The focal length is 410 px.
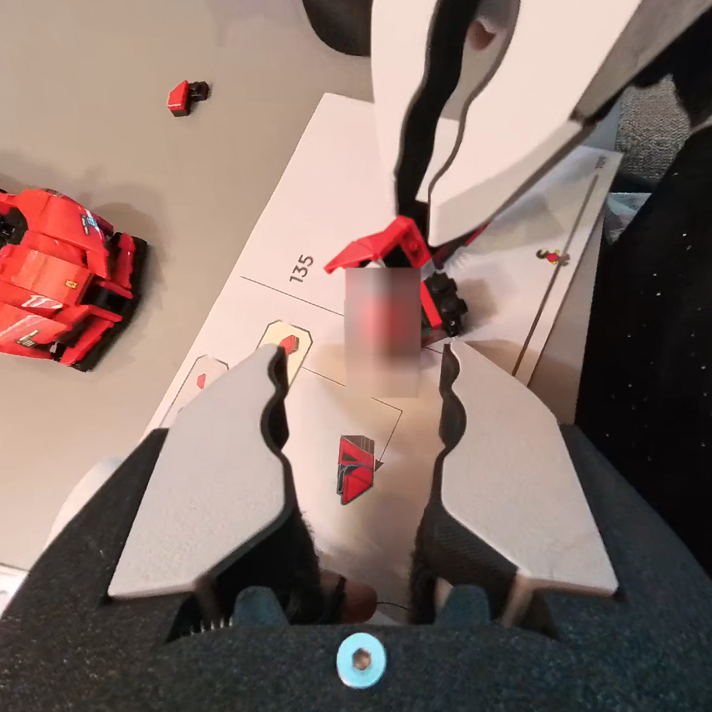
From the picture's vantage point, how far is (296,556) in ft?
0.254

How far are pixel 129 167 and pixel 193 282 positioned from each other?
0.259 ft

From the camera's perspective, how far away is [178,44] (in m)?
0.227

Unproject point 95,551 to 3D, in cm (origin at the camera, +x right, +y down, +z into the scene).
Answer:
(-4.2, 3.2, 6.6)

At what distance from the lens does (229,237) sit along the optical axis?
185 mm

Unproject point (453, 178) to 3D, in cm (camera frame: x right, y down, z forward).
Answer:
(2.7, -4.9, 11.6)

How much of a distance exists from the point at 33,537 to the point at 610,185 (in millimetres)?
261

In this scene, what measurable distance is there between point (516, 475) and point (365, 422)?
0.245 feet

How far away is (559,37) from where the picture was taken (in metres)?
0.088

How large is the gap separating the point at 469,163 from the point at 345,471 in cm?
10.3

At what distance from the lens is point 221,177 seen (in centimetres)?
19.5

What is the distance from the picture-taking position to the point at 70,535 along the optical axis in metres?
0.069

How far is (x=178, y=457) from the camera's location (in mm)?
84

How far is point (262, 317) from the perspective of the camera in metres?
0.169

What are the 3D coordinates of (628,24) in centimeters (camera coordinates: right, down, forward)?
(5.1, -6.2, 7.9)

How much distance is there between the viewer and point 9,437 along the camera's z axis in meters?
0.182

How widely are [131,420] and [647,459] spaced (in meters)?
0.188

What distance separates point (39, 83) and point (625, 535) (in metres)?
0.341
